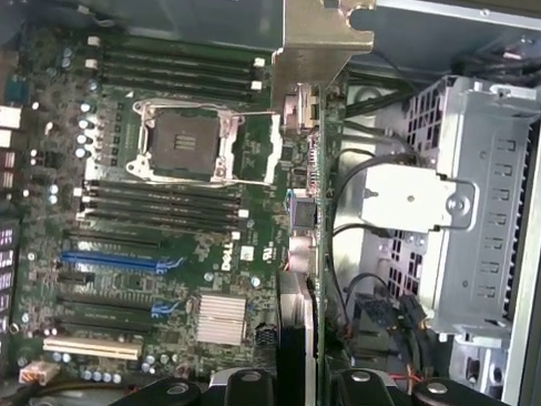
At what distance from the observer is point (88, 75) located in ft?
1.32

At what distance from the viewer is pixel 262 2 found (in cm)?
28.7

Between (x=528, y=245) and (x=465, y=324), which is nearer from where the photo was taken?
(x=528, y=245)

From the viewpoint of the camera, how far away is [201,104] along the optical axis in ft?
1.32

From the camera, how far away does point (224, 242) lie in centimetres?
40.7

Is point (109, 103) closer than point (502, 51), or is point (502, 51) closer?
point (502, 51)

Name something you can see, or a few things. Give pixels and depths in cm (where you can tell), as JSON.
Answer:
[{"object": "motherboard", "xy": [180, 240], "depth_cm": 40.6}, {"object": "gpu", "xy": [308, 262]}]

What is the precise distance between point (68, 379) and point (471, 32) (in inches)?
17.43

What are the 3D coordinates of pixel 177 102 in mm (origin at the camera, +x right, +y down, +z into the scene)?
(-84, -92, 402)

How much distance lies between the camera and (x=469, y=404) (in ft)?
0.30

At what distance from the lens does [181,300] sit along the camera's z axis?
0.41m

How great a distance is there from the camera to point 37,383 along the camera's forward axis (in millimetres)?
375

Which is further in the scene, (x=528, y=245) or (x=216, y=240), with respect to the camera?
(x=216, y=240)

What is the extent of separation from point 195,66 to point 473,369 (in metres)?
0.34

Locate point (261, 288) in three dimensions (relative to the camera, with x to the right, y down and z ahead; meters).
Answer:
(-0.009, 0.081, 0.408)

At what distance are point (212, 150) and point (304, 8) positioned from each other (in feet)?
0.95

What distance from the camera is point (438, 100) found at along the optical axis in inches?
13.57

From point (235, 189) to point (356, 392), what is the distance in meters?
0.32
